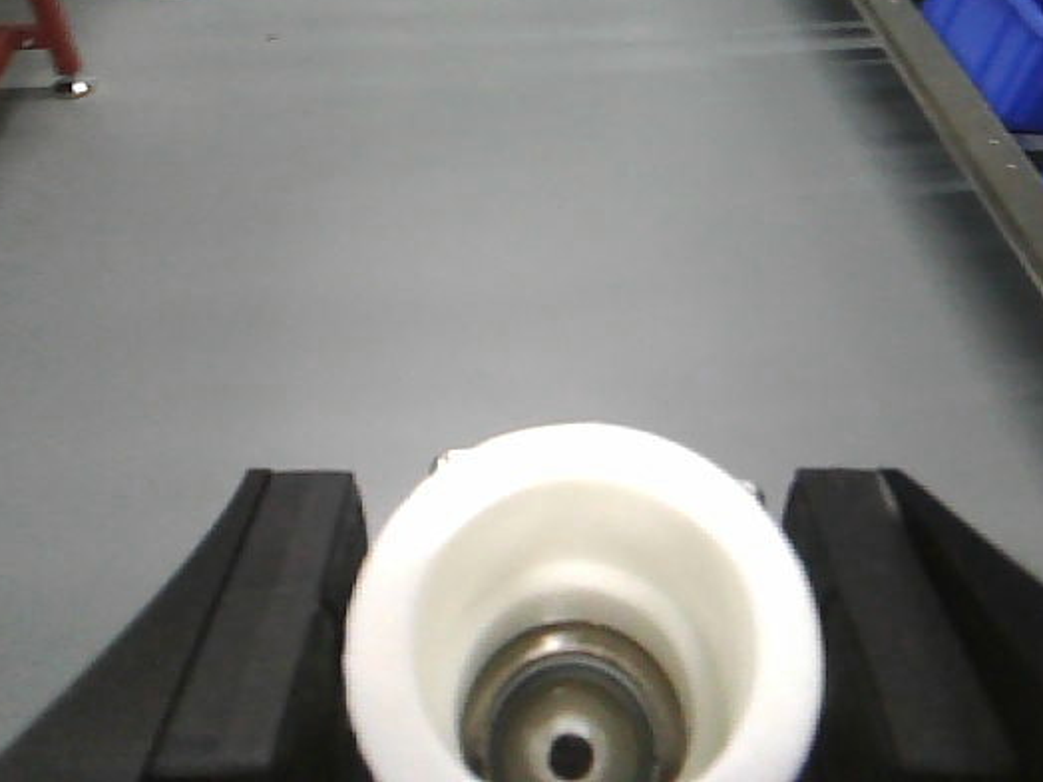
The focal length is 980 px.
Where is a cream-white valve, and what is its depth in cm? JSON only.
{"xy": [584, 607], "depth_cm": 11.7}
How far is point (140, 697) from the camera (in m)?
0.08
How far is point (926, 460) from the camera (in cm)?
142.1
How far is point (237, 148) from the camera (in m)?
1.86
